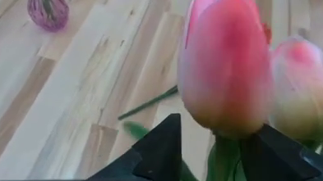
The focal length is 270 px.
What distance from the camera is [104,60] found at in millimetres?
455

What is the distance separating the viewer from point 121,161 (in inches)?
2.73

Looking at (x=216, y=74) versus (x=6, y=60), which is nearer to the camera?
(x=216, y=74)

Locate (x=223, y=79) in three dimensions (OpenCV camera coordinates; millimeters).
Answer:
(19, -3, 81)

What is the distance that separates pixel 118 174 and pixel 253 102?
0.047 metres

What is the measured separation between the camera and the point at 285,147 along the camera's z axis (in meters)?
0.073

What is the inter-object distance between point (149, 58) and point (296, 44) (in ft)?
1.204

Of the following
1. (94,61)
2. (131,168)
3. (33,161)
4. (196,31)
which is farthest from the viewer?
(94,61)

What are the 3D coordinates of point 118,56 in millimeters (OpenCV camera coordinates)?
(-73, -59, 462)

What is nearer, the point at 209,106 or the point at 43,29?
the point at 209,106

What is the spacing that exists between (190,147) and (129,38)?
0.730 feet

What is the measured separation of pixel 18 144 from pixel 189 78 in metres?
0.357

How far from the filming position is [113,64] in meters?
0.452

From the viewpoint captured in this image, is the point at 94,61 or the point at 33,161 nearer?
the point at 33,161

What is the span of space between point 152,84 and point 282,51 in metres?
0.339

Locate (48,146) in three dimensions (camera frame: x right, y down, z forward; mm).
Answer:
(-152, 76, 378)

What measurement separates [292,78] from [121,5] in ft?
1.538

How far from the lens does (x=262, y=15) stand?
21.66 inches

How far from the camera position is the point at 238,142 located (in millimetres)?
101

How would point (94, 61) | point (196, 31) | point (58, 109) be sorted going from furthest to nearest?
point (94, 61)
point (58, 109)
point (196, 31)

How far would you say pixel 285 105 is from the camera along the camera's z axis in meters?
0.100

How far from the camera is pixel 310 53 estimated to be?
0.345ft

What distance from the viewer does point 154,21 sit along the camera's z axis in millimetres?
510
